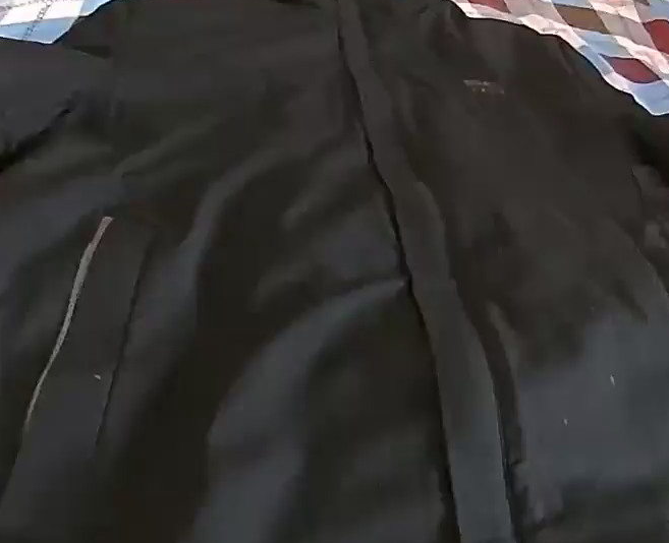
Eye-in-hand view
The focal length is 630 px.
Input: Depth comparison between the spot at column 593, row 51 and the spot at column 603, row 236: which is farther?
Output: spot at column 593, row 51
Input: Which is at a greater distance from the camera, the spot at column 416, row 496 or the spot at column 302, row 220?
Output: spot at column 302, row 220
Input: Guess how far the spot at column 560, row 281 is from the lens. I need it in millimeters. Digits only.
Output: 314
